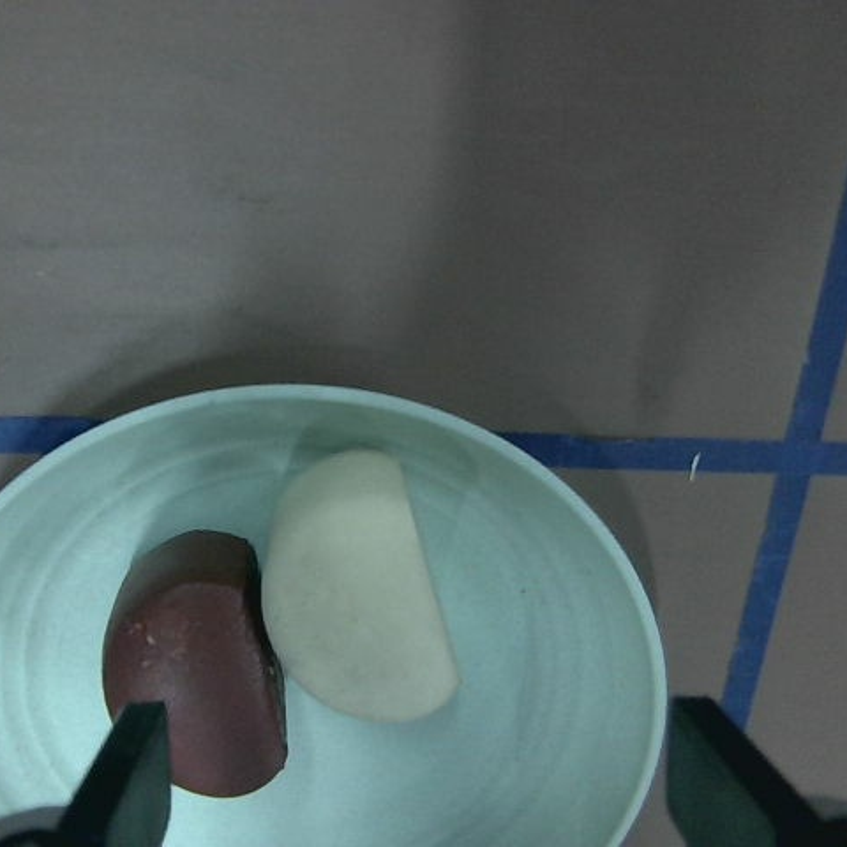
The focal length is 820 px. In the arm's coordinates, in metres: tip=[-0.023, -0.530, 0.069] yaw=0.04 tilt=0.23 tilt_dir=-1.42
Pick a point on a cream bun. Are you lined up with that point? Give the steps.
Cream bun: pixel (359, 588)
Going straight down, the gripper lands at: (399, 637)
Gap right in the picture ≈ -0.010 m
Gap up in the picture ≈ 0.012 m
Picture right, in the arm's axes = (cos(yaw), sin(yaw)) = (cos(0.04), sin(0.04)) = (0.999, 0.040)
Picture up, in the arm's axes = (-sin(yaw), cos(yaw)) = (-0.040, 0.999)
Move = gap right · picture right + gap up · picture up = -0.010 · (0.999, 0.040) + 0.012 · (-0.040, 0.999) = (-0.010, 0.012) m
Target = tip + move = (-0.023, -0.530) + (-0.010, 0.012) = (-0.033, -0.518) m
Length of the move = √((-0.010)² + 0.012²) = 0.016 m
Lined up (within 0.02 m)? 0.016 < 0.02, so yes
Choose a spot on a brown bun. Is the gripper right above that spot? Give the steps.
Brown bun: pixel (198, 664)
Going straight down, the gripper lands at: (399, 637)
Gap right in the picture ≈ -0.046 m
Gap up in the picture ≈ -0.006 m
Picture right, in the arm's axes = (cos(yaw), sin(yaw)) = (cos(0.04), sin(0.04)) = (0.999, 0.040)
Picture up, in the arm's axes = (-sin(yaw), cos(yaw)) = (-0.040, 0.999)
Move = gap right · picture right + gap up · picture up = -0.046 · (0.999, 0.040) + (-0.006) · (-0.040, 0.999) = (-0.046, -0.008) m
Target = tip + move = (-0.023, -0.530) + (-0.046, -0.008) = (-0.069, -0.538) m
Length of the move = √((-0.046)² + (-0.008)²) = 0.047 m
Lined up (within 0.02 m)? 0.047 ≥ 0.02, so no
